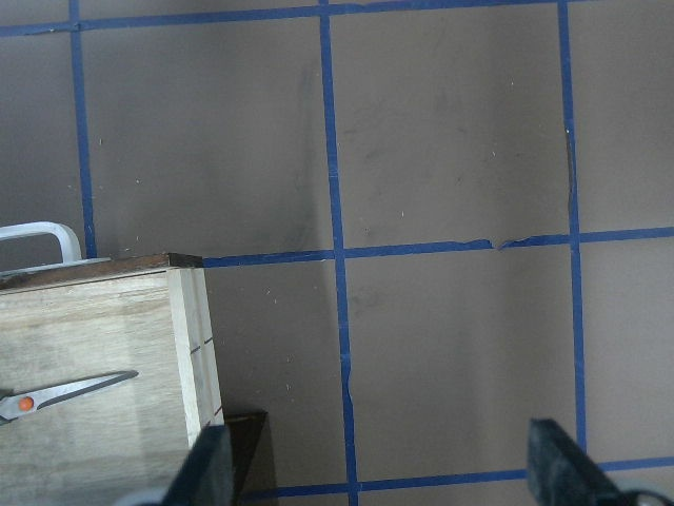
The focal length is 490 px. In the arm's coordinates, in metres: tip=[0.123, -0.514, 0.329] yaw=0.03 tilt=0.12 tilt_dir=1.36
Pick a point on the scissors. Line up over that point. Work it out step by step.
Scissors: at (15, 406)
Going straight down, the gripper lands at: (344, 318)
Gap right in the picture: about -0.249 m
Gap up in the picture: about -0.046 m
Picture right, in the arm's axes = (cos(yaw), sin(yaw)) = (cos(0.03), sin(0.03)) = (1.000, 0.030)
Picture up, in the arm's axes = (-sin(yaw), cos(yaw)) = (-0.030, 1.000)
Move = gap right * picture right + gap up * picture up = -0.249 * (1.000, 0.030) + (-0.046) * (-0.030, 1.000) = (-0.248, -0.053) m
Target = tip + move = (0.123, -0.514) + (-0.248, -0.053) = (-0.125, -0.567) m
Length of the move = sqrt((-0.248)^2 + (-0.053)^2) = 0.254 m
Lined up already (within 0.02 m)? 0.254 >= 0.02, so no
